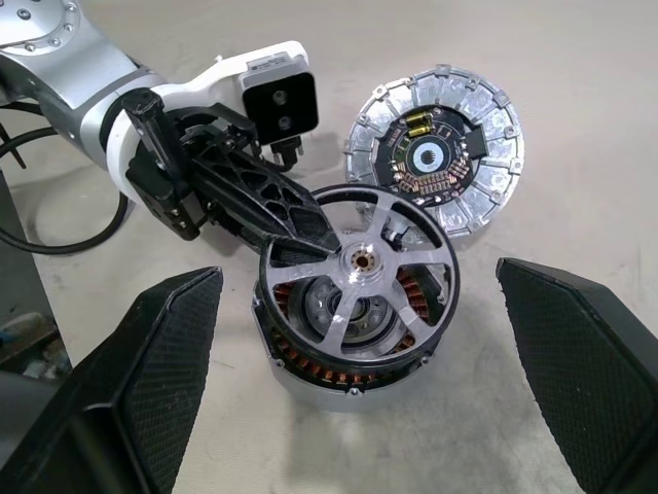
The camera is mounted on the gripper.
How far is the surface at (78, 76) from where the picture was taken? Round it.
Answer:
Depth: 21 cm.
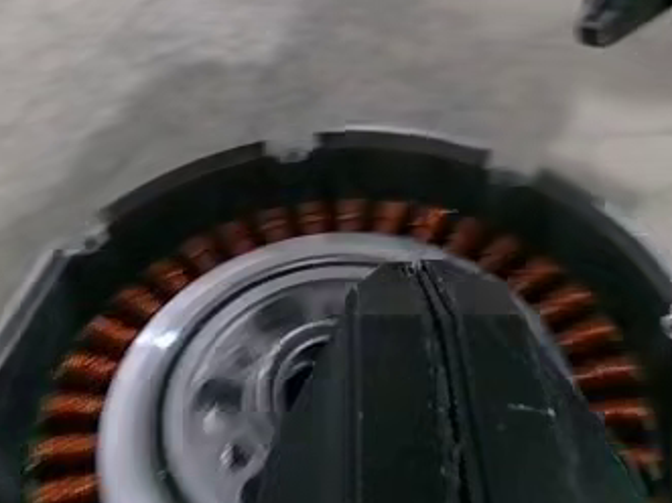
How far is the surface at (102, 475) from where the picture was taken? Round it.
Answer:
Depth: 10 cm.
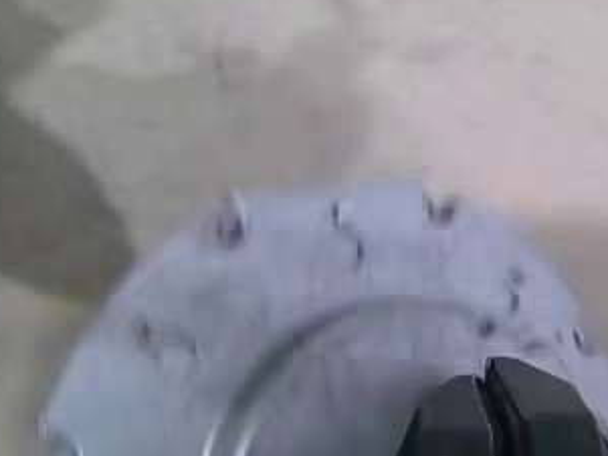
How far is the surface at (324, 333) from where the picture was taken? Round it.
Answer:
Depth: 11 cm.
